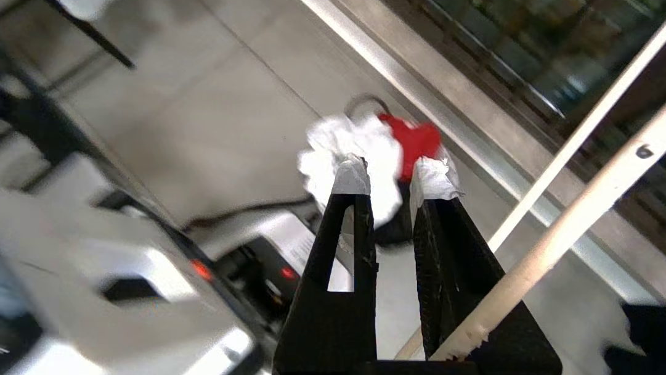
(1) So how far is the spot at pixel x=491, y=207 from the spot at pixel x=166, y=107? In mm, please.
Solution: 1195 millimetres
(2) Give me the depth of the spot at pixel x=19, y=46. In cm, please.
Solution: 151.1 centimetres
